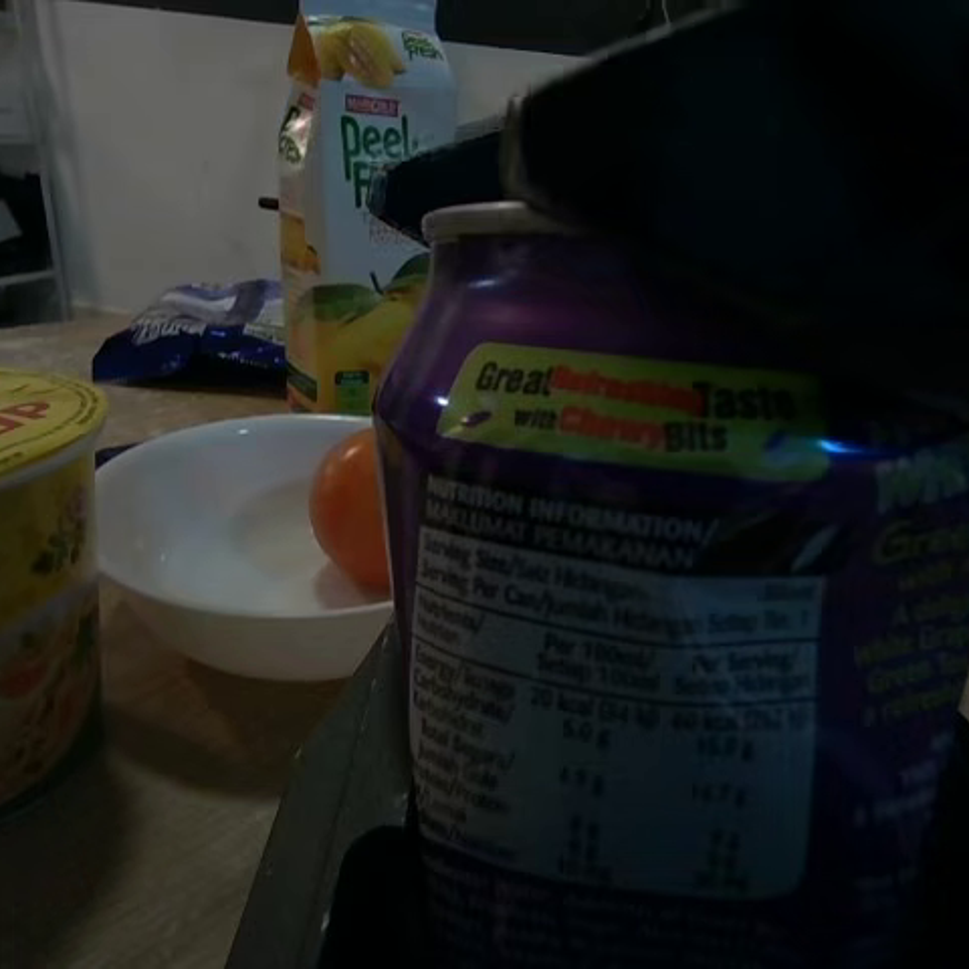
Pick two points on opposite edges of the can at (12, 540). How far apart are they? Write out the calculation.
Physical size ≈ 12.6 cm
Opposite edges: (12, 372), (12, 812)
Size in the image = 812 − 372 = 440 px
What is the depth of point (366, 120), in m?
0.40
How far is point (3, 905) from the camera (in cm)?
20.0
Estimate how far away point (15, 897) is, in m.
0.20
